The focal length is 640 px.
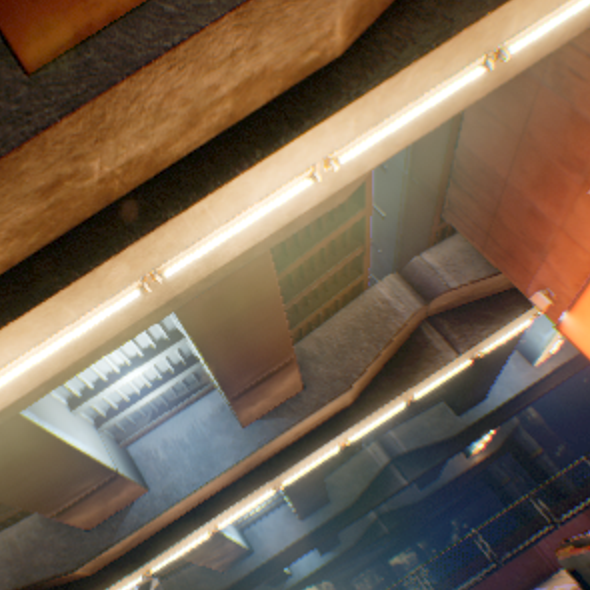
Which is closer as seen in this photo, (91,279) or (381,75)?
(91,279)

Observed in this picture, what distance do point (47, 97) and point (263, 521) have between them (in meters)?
36.1

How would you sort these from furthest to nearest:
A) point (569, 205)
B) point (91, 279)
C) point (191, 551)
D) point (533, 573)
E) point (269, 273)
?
point (191, 551), point (533, 573), point (569, 205), point (269, 273), point (91, 279)

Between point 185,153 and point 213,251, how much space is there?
1.30 m

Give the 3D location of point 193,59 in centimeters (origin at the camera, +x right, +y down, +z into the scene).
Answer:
(-103, -232, 624)

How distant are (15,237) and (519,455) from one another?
6637 centimetres

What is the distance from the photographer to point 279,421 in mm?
18642

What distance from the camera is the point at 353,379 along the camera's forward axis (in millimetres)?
19053

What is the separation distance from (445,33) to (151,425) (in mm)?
13608

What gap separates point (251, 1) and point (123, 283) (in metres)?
3.25

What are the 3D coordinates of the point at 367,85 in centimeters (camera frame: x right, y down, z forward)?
(73, -233, 742)

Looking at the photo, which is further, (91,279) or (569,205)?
(569,205)

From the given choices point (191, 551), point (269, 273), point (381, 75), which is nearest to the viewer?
point (381, 75)

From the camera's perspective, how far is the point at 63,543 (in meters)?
17.5

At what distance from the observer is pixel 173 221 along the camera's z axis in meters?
6.92

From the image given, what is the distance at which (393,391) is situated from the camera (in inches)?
799

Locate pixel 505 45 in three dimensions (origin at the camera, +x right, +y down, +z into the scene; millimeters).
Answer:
(2417, -2997, 8347)

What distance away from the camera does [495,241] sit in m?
17.0

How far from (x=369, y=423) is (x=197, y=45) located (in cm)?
1627

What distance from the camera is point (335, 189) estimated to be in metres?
8.54

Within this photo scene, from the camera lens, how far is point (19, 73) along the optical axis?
6082mm

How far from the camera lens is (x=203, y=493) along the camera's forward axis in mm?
18561
